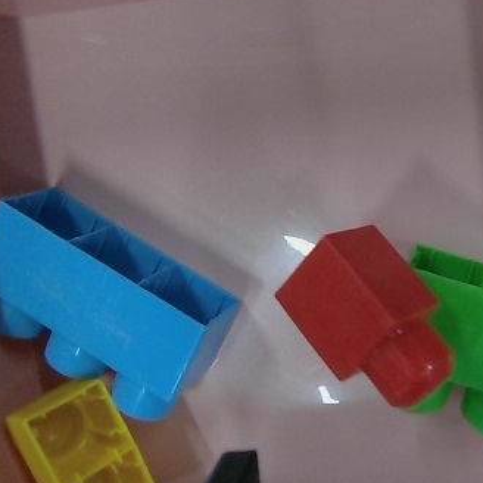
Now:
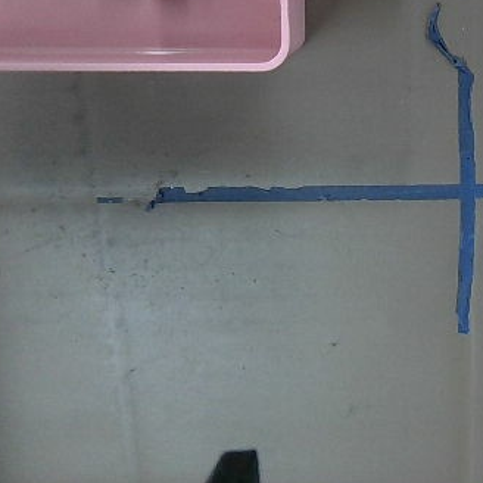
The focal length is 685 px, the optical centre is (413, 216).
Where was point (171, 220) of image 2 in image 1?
out of view
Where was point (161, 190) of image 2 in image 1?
out of view
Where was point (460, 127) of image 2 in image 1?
out of view
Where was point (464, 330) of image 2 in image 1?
out of view
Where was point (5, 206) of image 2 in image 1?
out of view
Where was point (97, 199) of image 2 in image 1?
out of view
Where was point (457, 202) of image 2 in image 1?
out of view
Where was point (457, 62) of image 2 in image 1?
out of view
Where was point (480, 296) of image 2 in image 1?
out of view
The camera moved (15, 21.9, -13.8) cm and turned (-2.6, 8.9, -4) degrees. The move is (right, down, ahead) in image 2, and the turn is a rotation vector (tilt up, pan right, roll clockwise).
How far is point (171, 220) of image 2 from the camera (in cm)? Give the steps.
Match in image 1: out of view, so can't triangulate
Depth by eye ≈ 46.6 cm
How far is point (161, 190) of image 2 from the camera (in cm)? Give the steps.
Match in image 1: out of view, so can't triangulate
Depth by eye ≈ 46.1 cm
